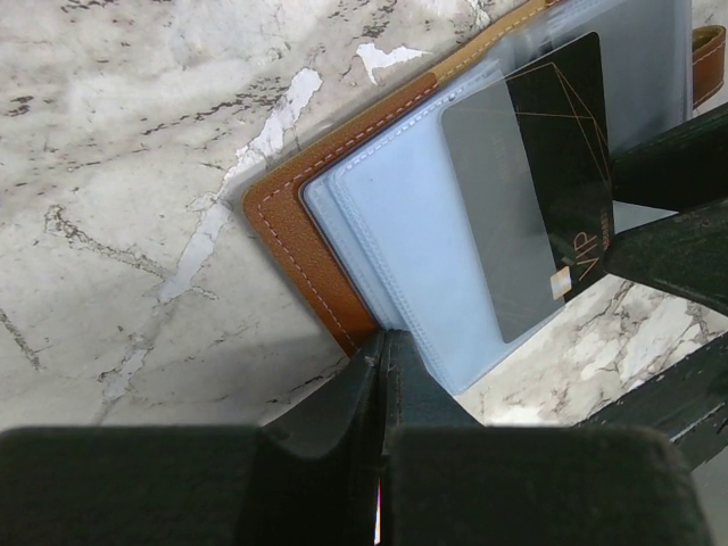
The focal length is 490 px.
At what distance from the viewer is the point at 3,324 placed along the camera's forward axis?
10.6 centimetres

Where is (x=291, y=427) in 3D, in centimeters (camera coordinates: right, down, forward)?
(-1.1, 2.4, 7.8)

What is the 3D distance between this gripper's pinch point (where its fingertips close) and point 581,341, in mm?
109

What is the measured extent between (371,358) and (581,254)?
9.2 centimetres

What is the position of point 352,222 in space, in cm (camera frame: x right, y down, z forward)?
(-0.3, -1.2, 12.3)

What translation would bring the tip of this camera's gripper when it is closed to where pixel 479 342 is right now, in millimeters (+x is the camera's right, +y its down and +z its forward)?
(31, 3, 11)

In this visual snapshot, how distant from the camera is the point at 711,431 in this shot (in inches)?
12.91

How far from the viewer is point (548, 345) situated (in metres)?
0.199

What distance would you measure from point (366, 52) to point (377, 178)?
0.097 ft

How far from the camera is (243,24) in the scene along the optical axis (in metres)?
0.105

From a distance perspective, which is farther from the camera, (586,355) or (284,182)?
(586,355)

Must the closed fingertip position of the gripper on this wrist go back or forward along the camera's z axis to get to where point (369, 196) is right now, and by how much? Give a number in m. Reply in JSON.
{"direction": "back", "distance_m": 0.026}

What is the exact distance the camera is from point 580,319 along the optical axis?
20.2 cm

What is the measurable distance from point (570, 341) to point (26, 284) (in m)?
0.188

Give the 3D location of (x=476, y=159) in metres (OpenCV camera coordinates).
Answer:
(0.030, -0.031, 0.131)

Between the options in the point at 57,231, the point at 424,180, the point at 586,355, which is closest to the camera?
the point at 57,231

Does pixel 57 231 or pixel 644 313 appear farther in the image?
pixel 644 313

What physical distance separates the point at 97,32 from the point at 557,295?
0.147 meters

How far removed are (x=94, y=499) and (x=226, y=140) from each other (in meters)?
0.092

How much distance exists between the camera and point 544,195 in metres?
0.145

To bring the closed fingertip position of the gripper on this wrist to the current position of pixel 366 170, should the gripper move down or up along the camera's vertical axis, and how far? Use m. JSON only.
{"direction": "up", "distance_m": 0.045}

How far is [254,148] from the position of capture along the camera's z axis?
11.5 centimetres

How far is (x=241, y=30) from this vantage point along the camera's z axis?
10.5cm

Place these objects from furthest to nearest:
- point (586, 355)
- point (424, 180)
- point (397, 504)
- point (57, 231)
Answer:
point (586, 355)
point (424, 180)
point (57, 231)
point (397, 504)

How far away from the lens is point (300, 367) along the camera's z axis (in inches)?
5.68
